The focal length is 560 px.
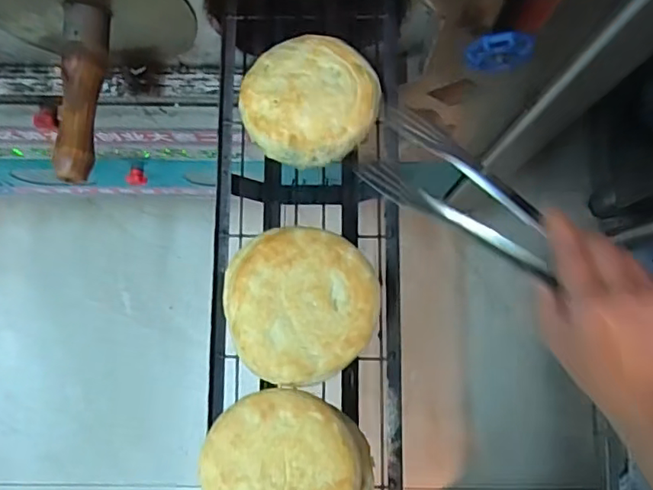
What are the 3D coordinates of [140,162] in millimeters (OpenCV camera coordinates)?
(-289, -127, 876)

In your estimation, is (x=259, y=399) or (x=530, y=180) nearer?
(x=259, y=399)

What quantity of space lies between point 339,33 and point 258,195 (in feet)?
0.67

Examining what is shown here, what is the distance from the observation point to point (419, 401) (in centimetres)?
119.1

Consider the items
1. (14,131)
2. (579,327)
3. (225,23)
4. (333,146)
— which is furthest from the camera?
(14,131)

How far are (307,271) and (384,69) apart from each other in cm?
22.5

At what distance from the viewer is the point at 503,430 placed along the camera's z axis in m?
1.14

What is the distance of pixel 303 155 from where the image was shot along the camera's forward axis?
18.56 inches

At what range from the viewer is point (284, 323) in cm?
41.9

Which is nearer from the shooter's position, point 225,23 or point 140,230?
point 225,23

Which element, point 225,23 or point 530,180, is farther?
point 530,180

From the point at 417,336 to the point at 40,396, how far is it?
2.624 feet

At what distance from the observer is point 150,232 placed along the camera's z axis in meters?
1.21

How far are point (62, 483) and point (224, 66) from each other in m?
0.99

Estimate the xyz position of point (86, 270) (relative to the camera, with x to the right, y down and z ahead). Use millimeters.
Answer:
(-514, 55, 1208)

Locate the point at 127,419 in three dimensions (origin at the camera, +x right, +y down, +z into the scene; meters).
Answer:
(-0.407, 0.357, 1.153)

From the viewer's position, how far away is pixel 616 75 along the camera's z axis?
1.687 ft

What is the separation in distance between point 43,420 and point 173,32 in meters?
0.93

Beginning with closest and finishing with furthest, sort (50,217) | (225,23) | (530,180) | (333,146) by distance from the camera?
(333,146), (225,23), (530,180), (50,217)

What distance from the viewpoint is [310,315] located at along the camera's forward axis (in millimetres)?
418

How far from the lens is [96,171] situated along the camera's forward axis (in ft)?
3.11

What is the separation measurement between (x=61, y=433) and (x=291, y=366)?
95.5cm

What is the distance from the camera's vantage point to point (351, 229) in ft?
1.82
